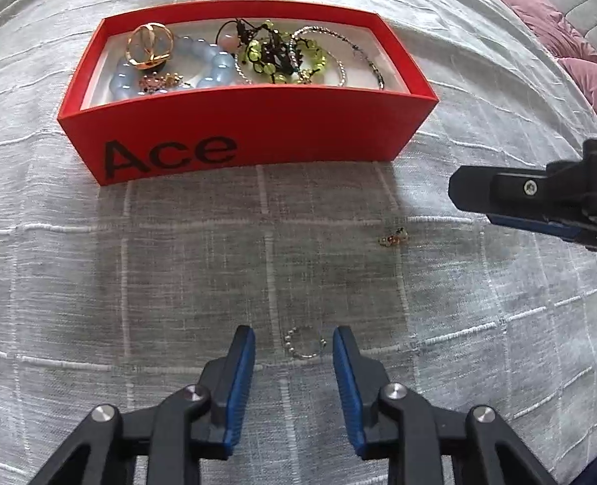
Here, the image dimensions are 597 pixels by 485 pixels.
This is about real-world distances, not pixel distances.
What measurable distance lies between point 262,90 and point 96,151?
0.270 feet

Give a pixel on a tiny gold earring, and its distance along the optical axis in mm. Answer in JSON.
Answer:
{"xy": [392, 238], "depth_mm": 164}

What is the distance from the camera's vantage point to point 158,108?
4.18 inches

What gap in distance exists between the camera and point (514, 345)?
0.518 ft

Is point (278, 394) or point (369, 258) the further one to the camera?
point (369, 258)

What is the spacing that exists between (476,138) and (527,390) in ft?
0.676

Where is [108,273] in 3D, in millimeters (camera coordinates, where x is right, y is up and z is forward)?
(-92, -14, 126)

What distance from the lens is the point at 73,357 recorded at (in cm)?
10.8

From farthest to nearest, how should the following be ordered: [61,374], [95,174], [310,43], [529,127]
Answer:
[529,127] → [310,43] → [95,174] → [61,374]

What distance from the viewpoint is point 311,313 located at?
0.141 metres

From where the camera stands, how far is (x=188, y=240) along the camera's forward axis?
14.0cm

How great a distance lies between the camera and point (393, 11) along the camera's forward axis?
0.942ft

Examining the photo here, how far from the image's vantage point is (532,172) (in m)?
0.080

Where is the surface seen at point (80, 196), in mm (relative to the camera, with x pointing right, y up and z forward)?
(-119, 27, 135)

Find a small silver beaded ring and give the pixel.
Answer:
(305, 342)

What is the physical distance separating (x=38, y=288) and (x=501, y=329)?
273 mm

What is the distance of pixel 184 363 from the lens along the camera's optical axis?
121 millimetres

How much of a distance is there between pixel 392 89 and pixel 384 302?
120 mm

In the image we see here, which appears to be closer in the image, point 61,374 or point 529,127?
point 61,374
